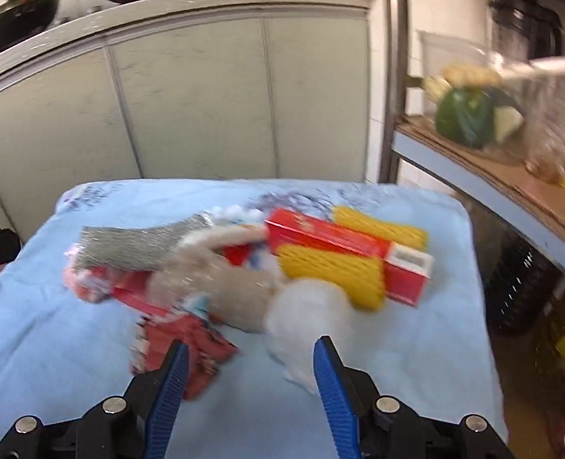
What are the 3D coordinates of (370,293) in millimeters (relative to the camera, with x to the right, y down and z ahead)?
(60, 42, 202)

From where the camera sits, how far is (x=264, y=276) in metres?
0.21

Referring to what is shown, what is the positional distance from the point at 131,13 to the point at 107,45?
0.09 metres

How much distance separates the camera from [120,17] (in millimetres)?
514

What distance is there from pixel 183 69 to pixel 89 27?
261 millimetres

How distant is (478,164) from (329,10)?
0.70 metres

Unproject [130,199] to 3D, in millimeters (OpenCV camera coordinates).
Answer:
(-193, -42, 366)

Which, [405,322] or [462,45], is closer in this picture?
[405,322]

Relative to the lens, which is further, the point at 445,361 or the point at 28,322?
the point at 28,322

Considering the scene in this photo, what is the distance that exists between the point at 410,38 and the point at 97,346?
1.764 ft

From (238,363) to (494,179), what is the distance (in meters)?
0.36

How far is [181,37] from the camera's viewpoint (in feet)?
2.05

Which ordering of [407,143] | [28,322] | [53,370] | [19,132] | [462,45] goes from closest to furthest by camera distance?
[53,370] < [28,322] < [462,45] < [407,143] < [19,132]

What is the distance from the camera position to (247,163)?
35.69 inches

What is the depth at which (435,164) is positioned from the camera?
41.4 centimetres

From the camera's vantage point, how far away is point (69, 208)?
36.1 cm

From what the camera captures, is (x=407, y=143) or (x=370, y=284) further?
(x=407, y=143)

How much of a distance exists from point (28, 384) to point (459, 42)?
1.989 ft

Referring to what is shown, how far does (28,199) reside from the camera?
0.60 metres

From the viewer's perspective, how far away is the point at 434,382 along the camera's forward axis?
6.76 inches

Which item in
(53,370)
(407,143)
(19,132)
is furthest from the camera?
(19,132)

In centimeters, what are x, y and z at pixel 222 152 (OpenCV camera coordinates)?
(-16.2, -21.7, 84.6)

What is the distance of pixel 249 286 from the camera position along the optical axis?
7.96 inches
